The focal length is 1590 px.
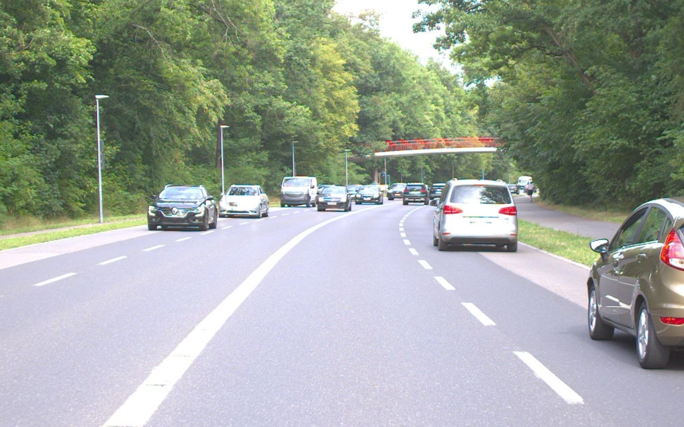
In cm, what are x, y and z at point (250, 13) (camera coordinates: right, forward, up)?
(-423, 7340, 917)

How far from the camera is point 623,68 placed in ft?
251

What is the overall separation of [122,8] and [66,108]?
23.6ft

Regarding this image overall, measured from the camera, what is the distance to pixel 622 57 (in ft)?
250

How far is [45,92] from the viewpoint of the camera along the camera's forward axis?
223ft

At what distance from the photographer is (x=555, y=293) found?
2248 centimetres

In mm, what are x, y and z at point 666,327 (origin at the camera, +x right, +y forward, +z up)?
(2649, 13030, -928)

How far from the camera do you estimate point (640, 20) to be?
64.4 meters

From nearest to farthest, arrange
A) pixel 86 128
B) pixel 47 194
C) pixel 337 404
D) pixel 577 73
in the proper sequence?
1. pixel 337 404
2. pixel 47 194
3. pixel 86 128
4. pixel 577 73

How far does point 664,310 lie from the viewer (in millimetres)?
12878

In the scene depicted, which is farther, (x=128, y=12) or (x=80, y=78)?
(x=128, y=12)

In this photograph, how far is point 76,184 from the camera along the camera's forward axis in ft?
232

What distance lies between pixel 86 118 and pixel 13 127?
9.00m

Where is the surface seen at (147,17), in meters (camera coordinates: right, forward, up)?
(-8.93, 72.99, 8.93)

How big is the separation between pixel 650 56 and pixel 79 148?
86.0ft

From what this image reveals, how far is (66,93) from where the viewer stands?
73.0m

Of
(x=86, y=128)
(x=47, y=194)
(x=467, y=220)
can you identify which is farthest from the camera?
(x=86, y=128)

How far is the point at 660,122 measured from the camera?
63.0 meters

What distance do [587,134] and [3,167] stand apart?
30352 mm

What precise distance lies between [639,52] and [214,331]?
6037cm

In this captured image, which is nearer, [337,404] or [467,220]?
[337,404]

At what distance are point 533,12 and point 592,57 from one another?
3.50 m

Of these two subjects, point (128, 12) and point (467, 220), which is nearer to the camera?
point (467, 220)
